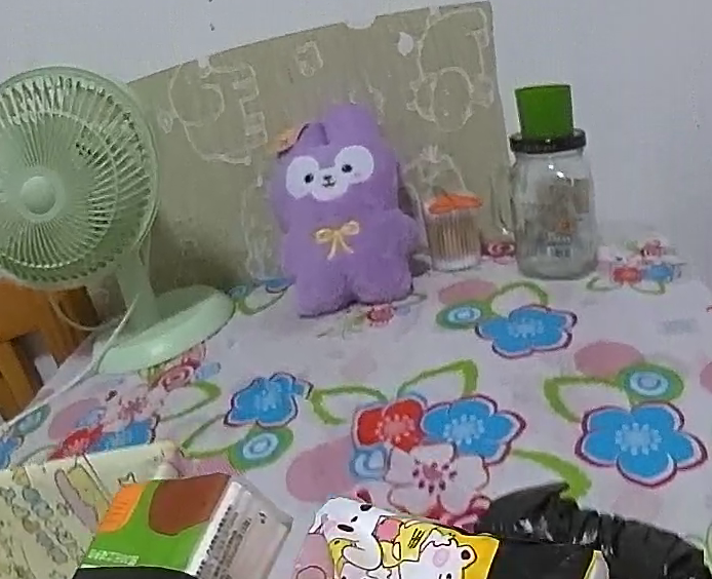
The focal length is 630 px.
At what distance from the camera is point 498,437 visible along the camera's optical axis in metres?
0.388

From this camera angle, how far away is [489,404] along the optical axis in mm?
424

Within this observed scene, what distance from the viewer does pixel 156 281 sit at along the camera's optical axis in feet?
2.643

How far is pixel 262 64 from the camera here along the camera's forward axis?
0.692m

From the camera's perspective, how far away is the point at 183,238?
0.781 m

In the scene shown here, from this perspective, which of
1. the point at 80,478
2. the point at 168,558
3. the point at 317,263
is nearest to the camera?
the point at 168,558

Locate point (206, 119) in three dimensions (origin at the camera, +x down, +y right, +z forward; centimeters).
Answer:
(-20.6, -17.9, 72.1)

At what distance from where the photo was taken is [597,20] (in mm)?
626

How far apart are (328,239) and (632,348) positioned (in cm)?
30.5

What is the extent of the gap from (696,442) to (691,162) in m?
0.456

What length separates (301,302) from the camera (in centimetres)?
63.6

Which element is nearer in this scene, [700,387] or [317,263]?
[700,387]

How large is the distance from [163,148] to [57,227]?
233mm

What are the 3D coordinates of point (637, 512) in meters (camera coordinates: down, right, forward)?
(0.115, 0.149, 0.296)

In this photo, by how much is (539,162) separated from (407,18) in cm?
23.6

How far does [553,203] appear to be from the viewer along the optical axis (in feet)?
1.866

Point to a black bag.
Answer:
[608, 543]

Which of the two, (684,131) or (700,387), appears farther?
(684,131)
